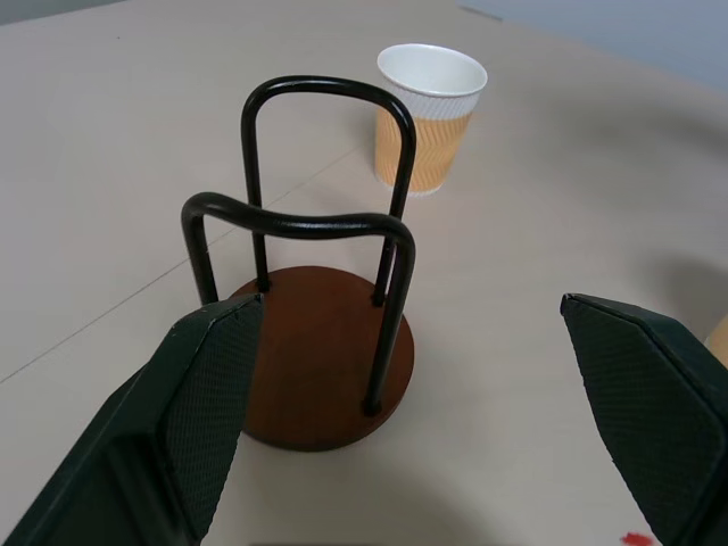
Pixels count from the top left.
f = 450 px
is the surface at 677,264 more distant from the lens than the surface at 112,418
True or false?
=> true
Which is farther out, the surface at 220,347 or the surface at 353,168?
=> the surface at 353,168
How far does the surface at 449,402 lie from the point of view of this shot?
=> 222 mm
